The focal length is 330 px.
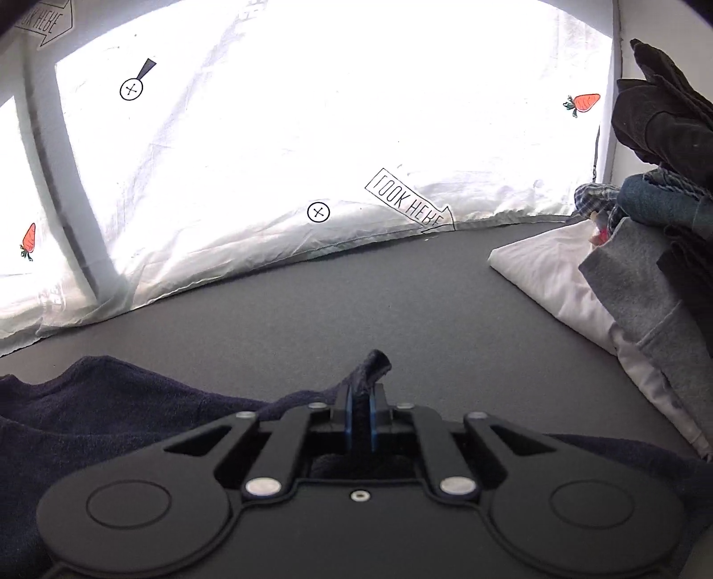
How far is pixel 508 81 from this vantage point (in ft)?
1.131

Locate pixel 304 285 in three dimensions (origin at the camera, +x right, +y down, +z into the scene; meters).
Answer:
(-0.069, -0.027, 0.376)

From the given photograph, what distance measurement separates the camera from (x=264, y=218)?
402 mm

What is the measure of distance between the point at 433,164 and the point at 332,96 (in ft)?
0.549

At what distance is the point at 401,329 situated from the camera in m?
0.307

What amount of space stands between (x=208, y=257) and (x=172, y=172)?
0.405 ft

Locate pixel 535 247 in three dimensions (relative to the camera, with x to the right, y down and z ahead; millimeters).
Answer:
(203, -73, 352)

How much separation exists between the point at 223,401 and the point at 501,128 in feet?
1.560

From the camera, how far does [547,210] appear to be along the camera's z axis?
0.469 meters

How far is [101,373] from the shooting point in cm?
26.3

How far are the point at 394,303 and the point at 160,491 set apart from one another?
301mm

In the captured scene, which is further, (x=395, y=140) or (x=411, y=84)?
(x=395, y=140)

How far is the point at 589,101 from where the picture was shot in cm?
35.2

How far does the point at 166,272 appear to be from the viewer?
1.265ft

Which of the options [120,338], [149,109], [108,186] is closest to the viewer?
[149,109]

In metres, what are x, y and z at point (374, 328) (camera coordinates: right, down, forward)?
(0.010, 0.018, 0.312)

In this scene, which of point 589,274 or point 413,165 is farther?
point 413,165

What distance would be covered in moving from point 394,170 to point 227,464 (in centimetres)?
41.6

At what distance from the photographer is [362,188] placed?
41.8cm

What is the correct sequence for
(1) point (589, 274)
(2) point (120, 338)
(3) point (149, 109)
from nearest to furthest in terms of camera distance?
(1) point (589, 274), (3) point (149, 109), (2) point (120, 338)

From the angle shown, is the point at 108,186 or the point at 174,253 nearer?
the point at 108,186

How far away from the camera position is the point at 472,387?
0.813 feet
